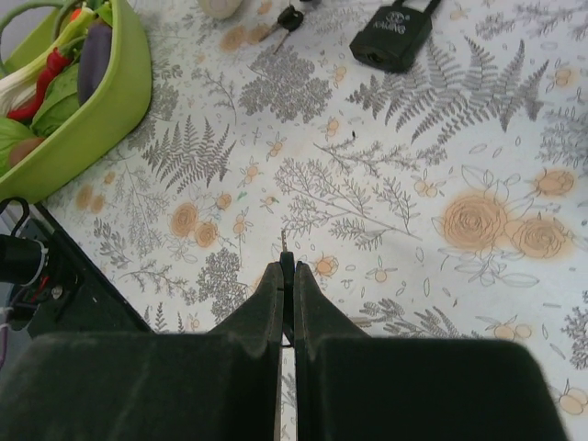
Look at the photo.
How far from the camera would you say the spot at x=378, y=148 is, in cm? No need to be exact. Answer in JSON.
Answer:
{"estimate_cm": 31}
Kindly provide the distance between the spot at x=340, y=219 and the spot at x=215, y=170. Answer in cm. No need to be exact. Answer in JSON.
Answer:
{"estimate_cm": 17}
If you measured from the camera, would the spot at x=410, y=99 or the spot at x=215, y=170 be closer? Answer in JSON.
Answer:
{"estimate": "spot at x=410, y=99"}
